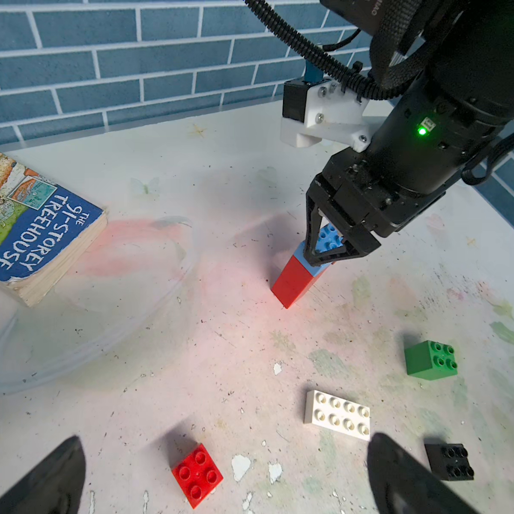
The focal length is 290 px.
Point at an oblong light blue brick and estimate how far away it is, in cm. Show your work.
Location: (68, 27)
Edges: (38, 30), (135, 25)
Size in the image = √((135 - 38)² + (30 - 25)²) = 97 px
Actual size ≈ 11.3 cm
Distance = focal length · actual size / size in the image = 290 · 11.3 / 97 = 33.8 cm
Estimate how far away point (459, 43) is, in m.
0.130
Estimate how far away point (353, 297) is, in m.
0.387
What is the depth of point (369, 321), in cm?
37.5
